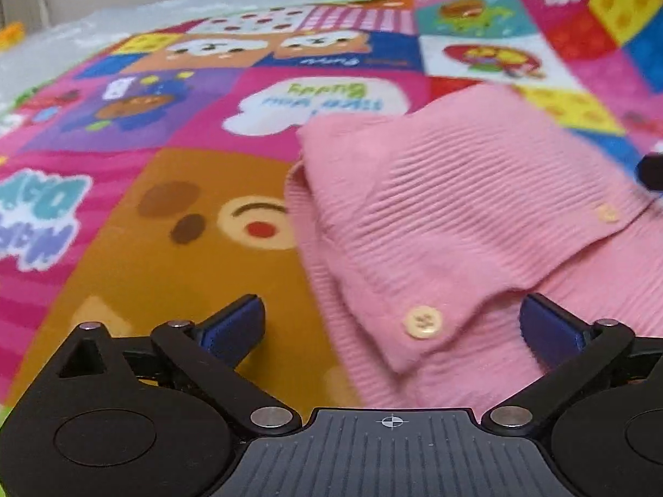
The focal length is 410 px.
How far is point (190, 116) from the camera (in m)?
0.296
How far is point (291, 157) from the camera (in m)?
0.257
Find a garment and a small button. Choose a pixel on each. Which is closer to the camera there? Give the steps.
Garment: pixel (463, 205), depth ~ 16.2 cm
Small button: pixel (423, 321), depth ~ 12.7 cm
Comparison: 12.7 < 16.2
Answer: small button
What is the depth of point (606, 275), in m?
0.147
